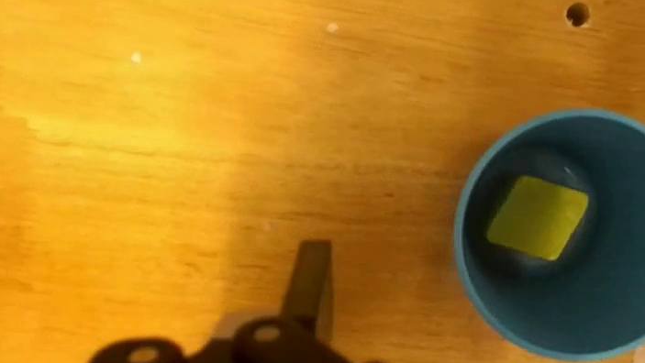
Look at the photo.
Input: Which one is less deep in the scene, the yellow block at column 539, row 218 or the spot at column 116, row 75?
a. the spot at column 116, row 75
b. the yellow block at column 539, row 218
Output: b. the yellow block at column 539, row 218
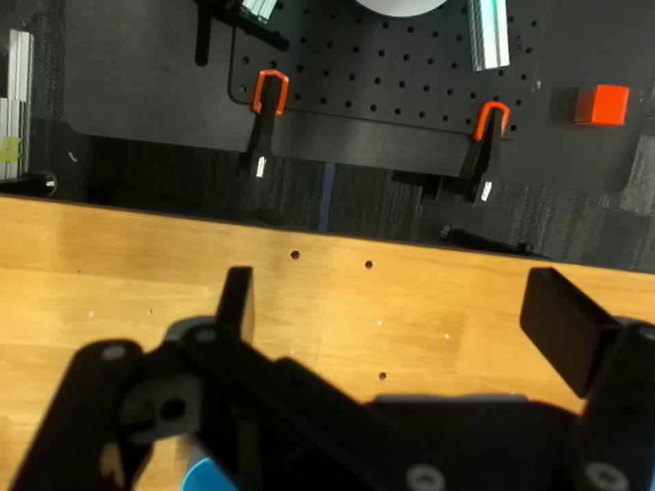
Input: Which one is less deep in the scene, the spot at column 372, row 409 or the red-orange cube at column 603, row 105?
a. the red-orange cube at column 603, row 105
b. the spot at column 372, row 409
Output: b. the spot at column 372, row 409
